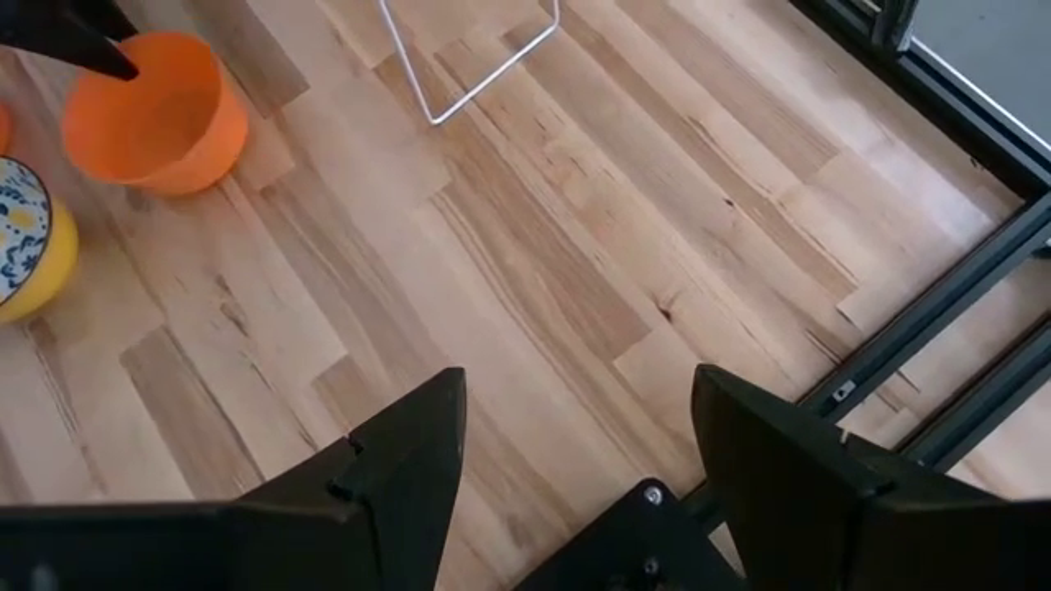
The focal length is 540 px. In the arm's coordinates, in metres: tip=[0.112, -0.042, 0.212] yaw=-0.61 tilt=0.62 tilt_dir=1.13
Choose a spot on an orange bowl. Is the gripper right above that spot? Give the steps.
Orange bowl: pixel (155, 128)
Going straight down, the gripper lands at: (596, 417)
Error right in the picture ≈ -0.324 m
Error up in the picture ≈ 0.208 m
Picture right, in the arm's axes = (cos(yaw), sin(yaw)) = (cos(-0.61), sin(-0.61)) = (0.820, -0.573)
Picture up, in the arm's axes = (-sin(yaw), cos(yaw)) = (0.573, 0.820)
Move = error right · picture right + error up · picture up = -0.324 · (0.820, -0.573) + 0.208 · (0.573, 0.820) = (-0.146, 0.356) m
Goal = tip + move = (0.112, -0.042) + (-0.146, 0.356) = (-0.034, 0.314) m
Length of the move = √((-0.146)² + 0.356²) = 0.385 m
Lined up (within 0.02 m)? 0.385 ≥ 0.02, so no
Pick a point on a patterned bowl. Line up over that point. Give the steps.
Patterned bowl: pixel (38, 229)
Going straight down, the gripper lands at: (596, 417)
Error right in the picture ≈ -0.369 m
Error up in the picture ≈ 0.119 m
Picture right, in the arm's axes = (cos(yaw), sin(yaw)) = (cos(-0.61), sin(-0.61)) = (0.820, -0.573)
Picture up, in the arm's axes = (-sin(yaw), cos(yaw)) = (0.573, 0.820)
Move = error right · picture right + error up · picture up = -0.369 · (0.820, -0.573) + 0.119 · (0.573, 0.820) = (-0.234, 0.309) m
Goal = tip + move = (0.112, -0.042) + (-0.234, 0.309) = (-0.122, 0.267) m
Length of the move = √((-0.234)² + 0.309²) = 0.388 m
Lined up already (within 0.02 m)? 0.388 ≥ 0.02, so no
